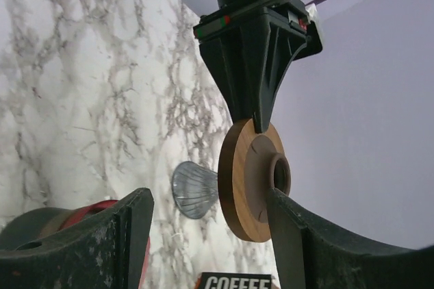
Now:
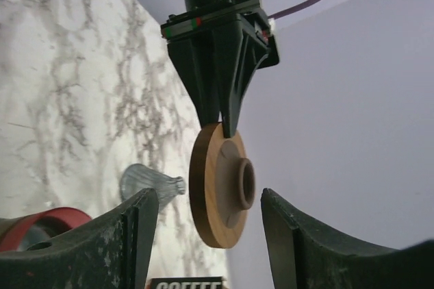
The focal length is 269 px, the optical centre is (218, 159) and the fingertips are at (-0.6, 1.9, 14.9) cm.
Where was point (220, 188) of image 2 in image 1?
[250, 183]
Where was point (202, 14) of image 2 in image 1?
[231, 11]
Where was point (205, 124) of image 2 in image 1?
[236, 121]
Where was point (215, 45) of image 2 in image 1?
[243, 41]
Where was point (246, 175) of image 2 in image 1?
[279, 170]
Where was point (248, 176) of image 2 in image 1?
[282, 171]
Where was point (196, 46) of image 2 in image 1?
[226, 44]
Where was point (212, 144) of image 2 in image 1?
[241, 140]
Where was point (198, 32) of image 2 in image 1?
[227, 30]
